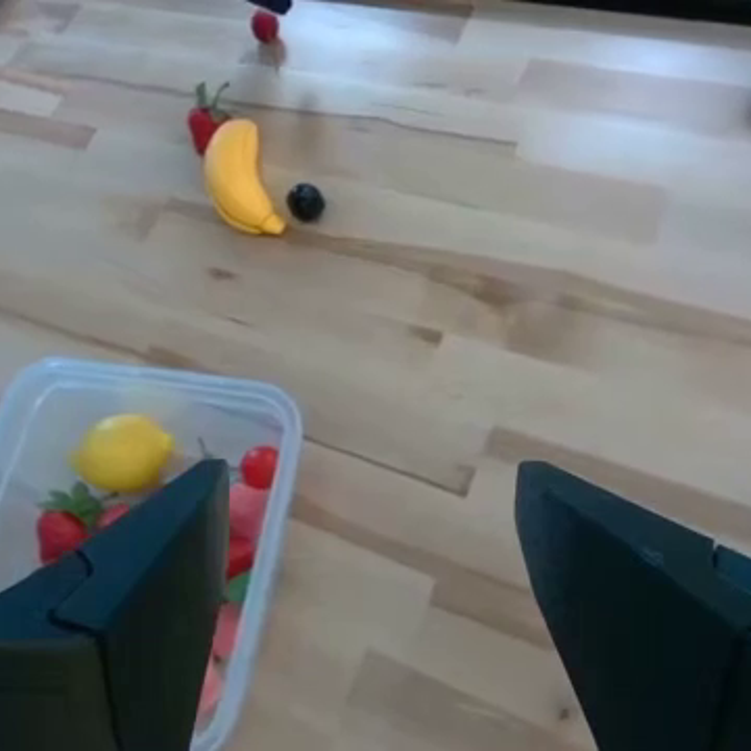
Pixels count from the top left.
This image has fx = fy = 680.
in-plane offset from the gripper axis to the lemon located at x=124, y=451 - 120 millimetres to the left, then 112 millimetres down.
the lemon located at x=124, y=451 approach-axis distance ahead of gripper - 231 millimetres.
